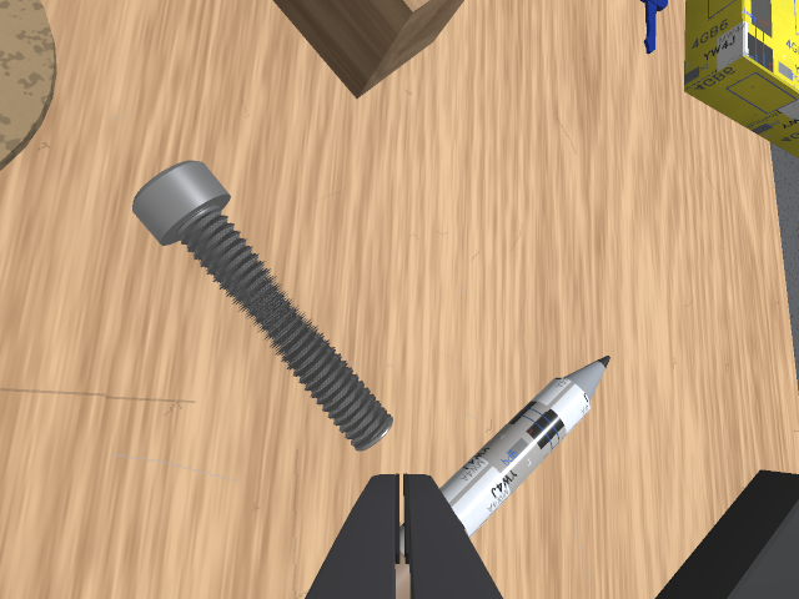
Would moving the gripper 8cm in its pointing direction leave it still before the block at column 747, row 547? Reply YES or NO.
NO
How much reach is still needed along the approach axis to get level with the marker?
The gripper's remaining advance to be level with the marker is 4.1cm.
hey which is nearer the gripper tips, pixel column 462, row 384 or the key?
Of pixel column 462, row 384 and the key, the fingers are closer to pixel column 462, row 384.
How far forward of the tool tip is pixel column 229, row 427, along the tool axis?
The remaining forward travel before the fingers are even with pixel column 229, row 427 is 3.2cm.
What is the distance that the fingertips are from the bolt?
Right now, the bolt is 7.9cm from the gripper tips.
